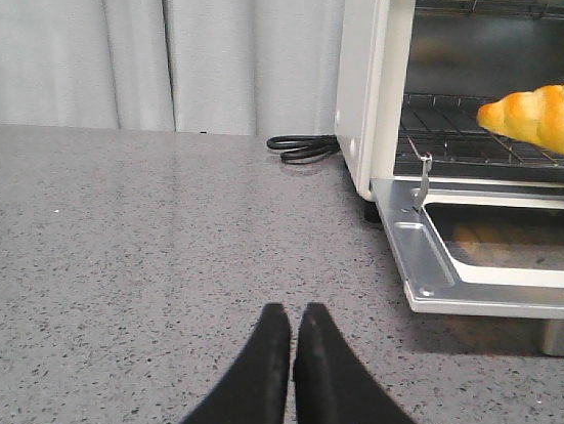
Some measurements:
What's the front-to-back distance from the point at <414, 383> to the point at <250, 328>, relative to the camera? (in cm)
3.7
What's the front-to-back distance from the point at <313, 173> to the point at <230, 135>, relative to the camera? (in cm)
12.9
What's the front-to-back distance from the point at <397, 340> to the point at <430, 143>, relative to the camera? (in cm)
23.8
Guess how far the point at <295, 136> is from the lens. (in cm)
61.1
